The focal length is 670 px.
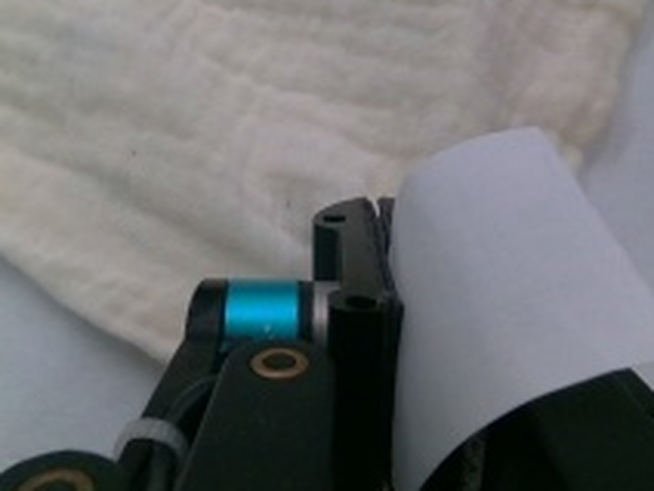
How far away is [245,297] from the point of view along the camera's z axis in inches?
3.29

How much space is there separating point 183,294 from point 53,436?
3.1 cm

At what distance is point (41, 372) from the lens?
112mm

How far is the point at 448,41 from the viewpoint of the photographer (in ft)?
0.469

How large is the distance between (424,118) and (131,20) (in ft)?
0.225

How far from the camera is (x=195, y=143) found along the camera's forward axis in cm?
13.2

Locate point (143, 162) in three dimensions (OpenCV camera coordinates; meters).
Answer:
(-0.036, -0.016, 0.130)

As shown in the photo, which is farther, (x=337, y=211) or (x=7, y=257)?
(x=7, y=257)

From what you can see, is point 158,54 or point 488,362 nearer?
point 488,362

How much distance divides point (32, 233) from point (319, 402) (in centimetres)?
8.1

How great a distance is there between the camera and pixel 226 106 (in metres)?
0.136

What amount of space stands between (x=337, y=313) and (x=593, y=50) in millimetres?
98

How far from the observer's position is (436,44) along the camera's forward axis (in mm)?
143

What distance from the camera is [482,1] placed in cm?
14.8

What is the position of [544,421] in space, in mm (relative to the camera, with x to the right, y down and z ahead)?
(21, 17, 65)

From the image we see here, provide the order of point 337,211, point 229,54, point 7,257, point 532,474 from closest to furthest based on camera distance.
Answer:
point 532,474 → point 337,211 → point 7,257 → point 229,54

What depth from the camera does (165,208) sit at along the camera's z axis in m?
0.126

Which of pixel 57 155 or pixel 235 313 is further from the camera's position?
pixel 57 155

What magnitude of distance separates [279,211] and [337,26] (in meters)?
0.047

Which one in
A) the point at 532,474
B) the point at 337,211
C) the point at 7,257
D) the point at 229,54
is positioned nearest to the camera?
the point at 532,474

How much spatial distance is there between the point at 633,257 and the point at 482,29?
0.058m

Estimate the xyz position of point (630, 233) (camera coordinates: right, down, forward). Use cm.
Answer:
(5.6, -0.2, 12.4)

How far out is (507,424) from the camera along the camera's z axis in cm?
7.1
